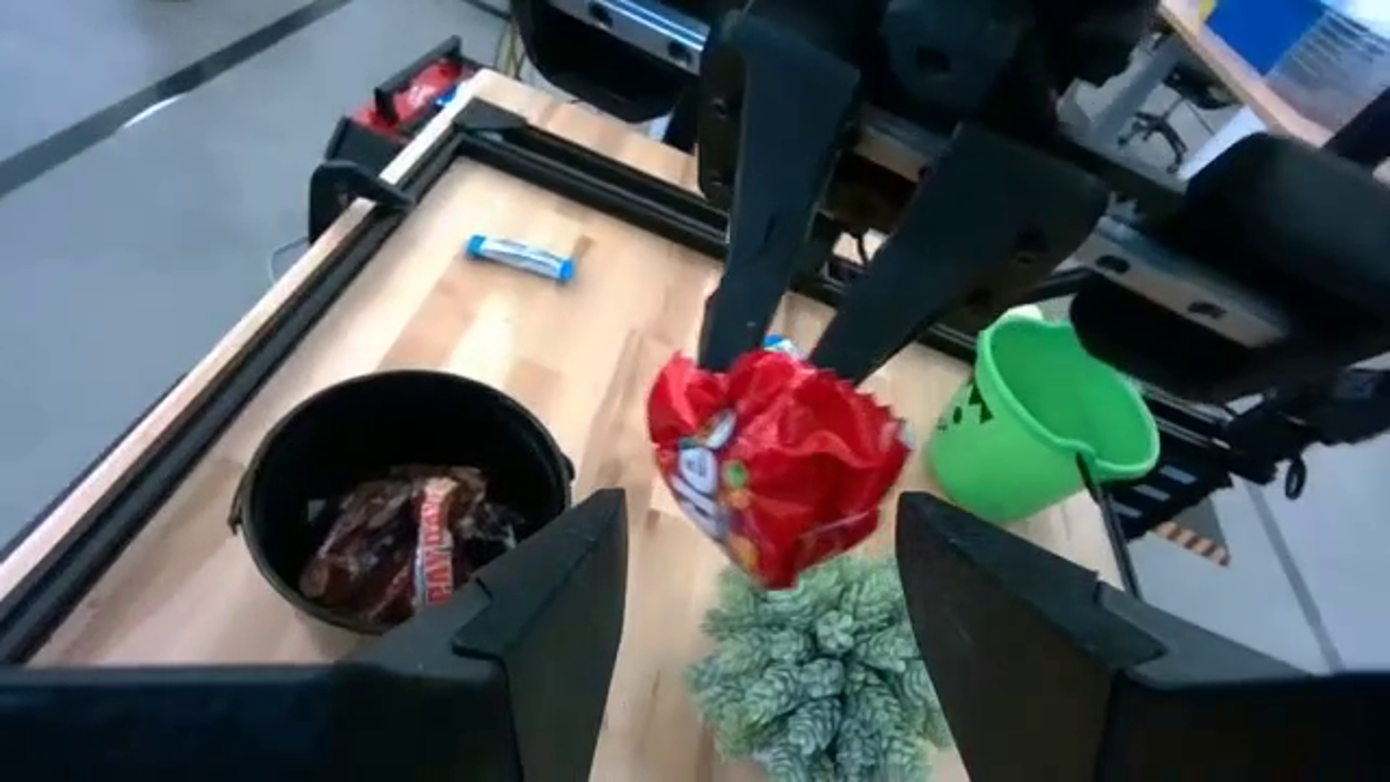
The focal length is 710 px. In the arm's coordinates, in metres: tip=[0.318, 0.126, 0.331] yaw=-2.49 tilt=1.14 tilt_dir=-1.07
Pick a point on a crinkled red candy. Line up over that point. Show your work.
Crinkled red candy: at (776, 461)
Where the gripper would land: (749, 545)
Gap right in the picture ≈ 0.002 m
Gap up in the picture ≈ 0.011 m
Picture right, in the arm's axes = (cos(yaw), sin(yaw)) = (cos(-2.49), sin(-2.49)) = (-0.795, -0.606)
Picture up, in the arm's axes = (-sin(yaw), cos(yaw)) = (0.606, -0.795)
Move = gap right × picture right + gap up × picture up = 0.002 × (-0.795, -0.606) + 0.011 × (0.606, -0.795) = (0.005, -0.010) m
New position = tip + move = (0.318, 0.126) + (0.005, -0.010) = (0.323, 0.116) m
Length of the move = √(0.005² + (-0.010)²) = 0.011 m
Already lined up (within 0.02 m)? 0.011 < 0.02, so yes
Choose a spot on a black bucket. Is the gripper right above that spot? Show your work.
Black bucket: at (402, 498)
Where the gripper would land: (749, 545)
Gap right in the picture ≈ -0.094 m
Gap up in the picture ≈ 0.159 m
Picture right, in the arm's axes = (cos(yaw), sin(yaw)) = (cos(-2.49), sin(-2.49)) = (-0.795, -0.606)
Picture up, in the arm's axes = (-sin(yaw), cos(yaw)) = (0.606, -0.795)
Move = gap right × picture right + gap up × picture up = -0.094 × (-0.795, -0.606) + 0.159 × (0.606, -0.795) = (0.171, -0.069) m
New position = tip + move = (0.318, 0.126) + (0.171, -0.069) = (0.489, 0.057) m
Length of the move = √(0.171² + (-0.069)²) = 0.184 m
Lined up (within 0.02 m)? 0.184 ≥ 0.02, so no
